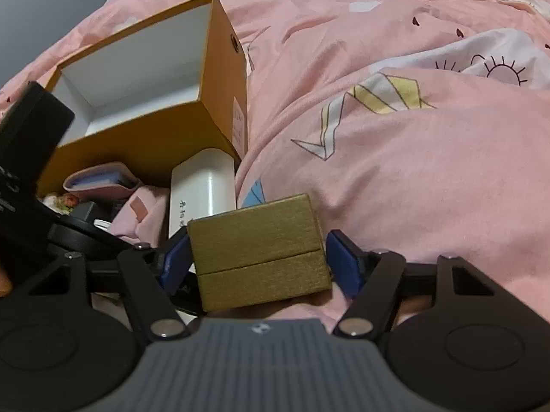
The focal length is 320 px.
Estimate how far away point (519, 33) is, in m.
0.248
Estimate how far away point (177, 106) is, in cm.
25.2
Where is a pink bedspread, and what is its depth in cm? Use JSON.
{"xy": [428, 88], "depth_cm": 18.7}
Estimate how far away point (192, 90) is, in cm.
45.1
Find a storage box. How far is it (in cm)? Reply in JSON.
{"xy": [259, 254], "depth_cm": 12.1}
